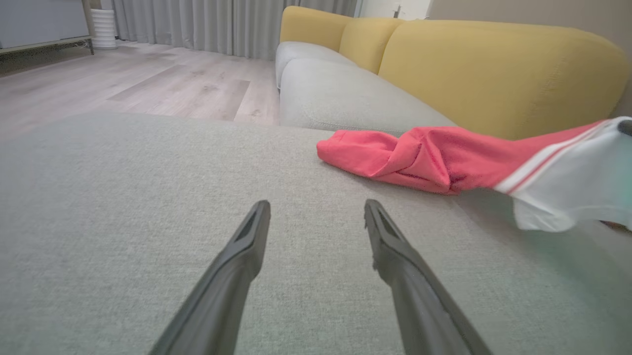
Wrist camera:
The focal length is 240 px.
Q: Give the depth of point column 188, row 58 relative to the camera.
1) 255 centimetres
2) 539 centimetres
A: 1)
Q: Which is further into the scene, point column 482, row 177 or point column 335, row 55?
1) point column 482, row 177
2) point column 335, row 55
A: 2)
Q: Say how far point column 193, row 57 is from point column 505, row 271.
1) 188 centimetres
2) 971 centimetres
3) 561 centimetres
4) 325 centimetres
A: 4)
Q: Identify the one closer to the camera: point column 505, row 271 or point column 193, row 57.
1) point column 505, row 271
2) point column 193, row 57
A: 1)
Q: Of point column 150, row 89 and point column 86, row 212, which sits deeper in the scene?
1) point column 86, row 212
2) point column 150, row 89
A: 2)
